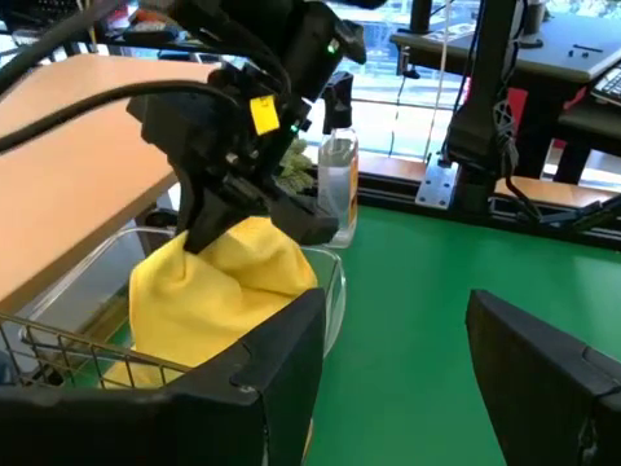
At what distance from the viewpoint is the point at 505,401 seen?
7.8 centimetres

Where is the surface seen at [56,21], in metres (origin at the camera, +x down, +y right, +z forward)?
(-1.024, -1.224, 2.130)

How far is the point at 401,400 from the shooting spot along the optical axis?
1.279 ft

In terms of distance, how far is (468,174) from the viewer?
591 millimetres

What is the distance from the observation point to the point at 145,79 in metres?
1.181

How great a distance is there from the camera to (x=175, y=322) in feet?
1.062

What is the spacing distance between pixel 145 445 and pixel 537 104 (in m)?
0.935

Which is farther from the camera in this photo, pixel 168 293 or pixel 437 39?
pixel 437 39

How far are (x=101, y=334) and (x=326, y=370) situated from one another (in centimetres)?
24.4

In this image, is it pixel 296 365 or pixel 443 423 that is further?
pixel 443 423

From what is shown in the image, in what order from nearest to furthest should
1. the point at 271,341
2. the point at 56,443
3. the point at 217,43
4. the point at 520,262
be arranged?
the point at 56,443
the point at 271,341
the point at 217,43
the point at 520,262

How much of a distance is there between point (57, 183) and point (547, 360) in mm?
803

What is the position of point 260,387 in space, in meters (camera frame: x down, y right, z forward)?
(0.022, -0.007, 0.061)

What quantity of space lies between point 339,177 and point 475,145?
0.614ft

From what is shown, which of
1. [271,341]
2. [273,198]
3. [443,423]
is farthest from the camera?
[443,423]

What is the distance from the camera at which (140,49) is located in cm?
213.3

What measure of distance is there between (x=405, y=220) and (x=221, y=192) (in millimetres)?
377

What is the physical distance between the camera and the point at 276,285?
0.357 metres

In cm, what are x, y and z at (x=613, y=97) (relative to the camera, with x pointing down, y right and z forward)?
(-26.4, 59.0, 76.2)

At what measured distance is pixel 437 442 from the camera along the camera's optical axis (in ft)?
1.167

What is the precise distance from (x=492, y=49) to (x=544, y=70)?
38.9cm

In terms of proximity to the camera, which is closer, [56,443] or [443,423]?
[56,443]

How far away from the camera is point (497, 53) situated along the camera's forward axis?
0.467 m
